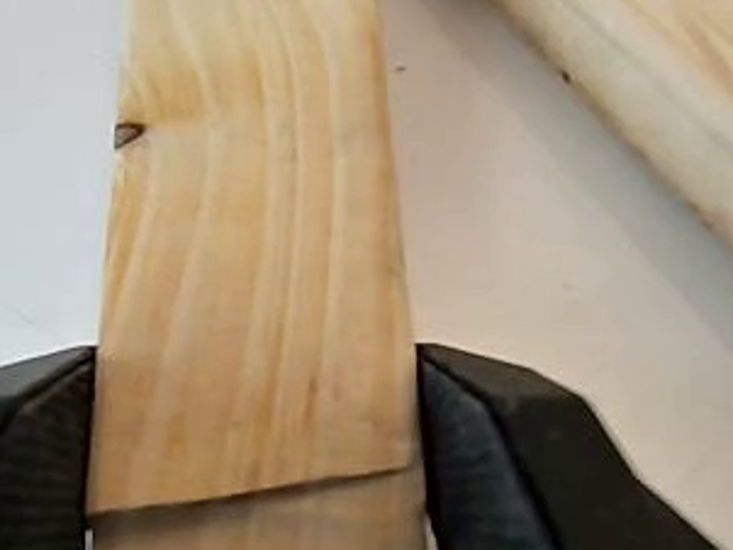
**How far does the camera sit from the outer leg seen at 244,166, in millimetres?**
100 millimetres

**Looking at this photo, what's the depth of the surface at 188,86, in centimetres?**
10.6 centimetres

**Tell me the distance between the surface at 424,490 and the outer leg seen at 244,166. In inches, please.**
1.9 inches

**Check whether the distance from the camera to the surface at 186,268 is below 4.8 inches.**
yes

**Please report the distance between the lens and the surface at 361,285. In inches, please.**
3.7 inches

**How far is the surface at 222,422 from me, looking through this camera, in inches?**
3.3 inches

